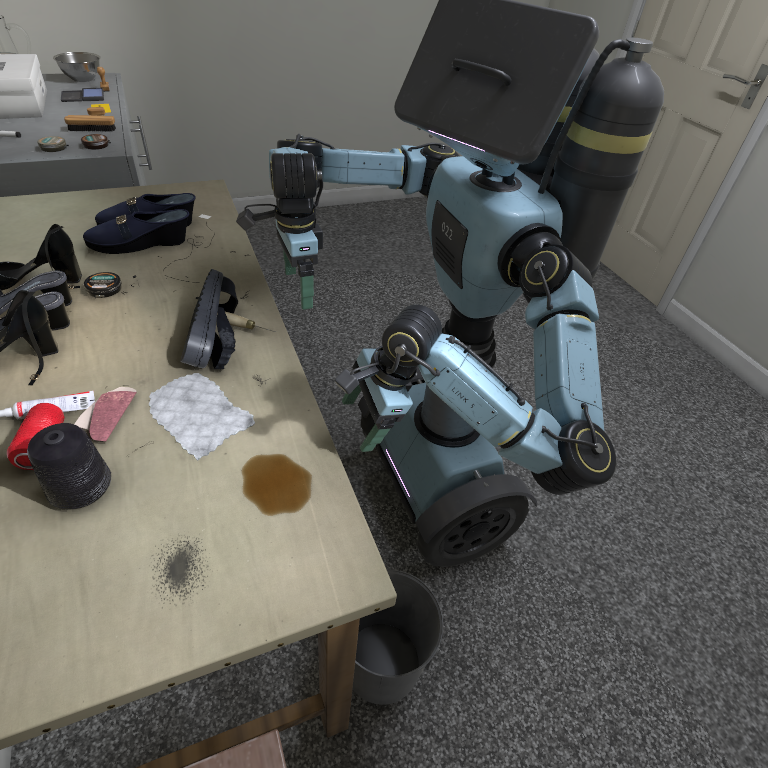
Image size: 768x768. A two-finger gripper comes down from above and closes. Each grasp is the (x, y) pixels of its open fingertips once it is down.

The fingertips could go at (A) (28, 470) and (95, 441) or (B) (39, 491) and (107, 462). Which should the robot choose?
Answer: A

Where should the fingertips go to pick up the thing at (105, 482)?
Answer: [[28, 469], [95, 439]]

